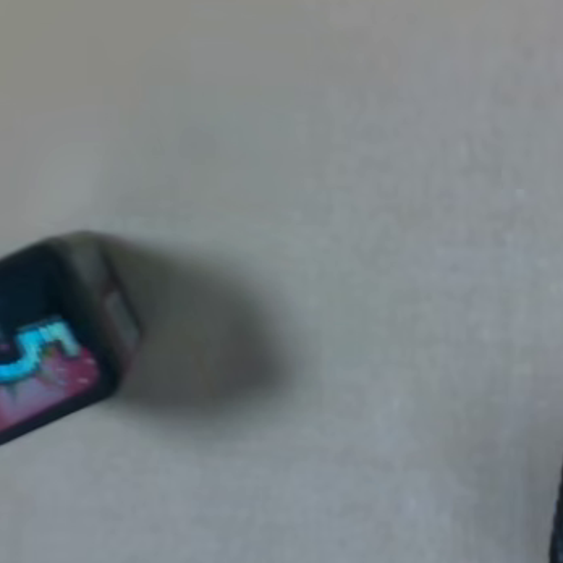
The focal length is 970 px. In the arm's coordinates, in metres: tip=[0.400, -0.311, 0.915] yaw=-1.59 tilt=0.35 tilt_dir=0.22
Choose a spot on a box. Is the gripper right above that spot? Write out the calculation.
Box: at (16, 347)
Where the gripper would land: (252, 340)
Offset right in the image: about -0.053 m
Offset up in the image: about 0.008 m
Image right, in the arm's axes = (cos(yaw), sin(yaw)) = (cos(-1.59), sin(-1.59)) = (-0.019, -1.000)
Image up, in the arm's axes = (-sin(yaw), cos(yaw)) = (1.000, -0.019)
Move = offset right * image right + offset up * image up = -0.053 * (-0.019, -1.000) + 0.008 * (1.000, -0.019) = (0.009, 0.053) m
Goal = tip + move = (0.400, -0.311) + (0.009, 0.053) = (0.409, -0.258) m
Distance to move = sqrt(0.009^2 + 0.053^2) = 0.054 m
Lined up (within 0.02 m)? 0.054 >= 0.02, so no
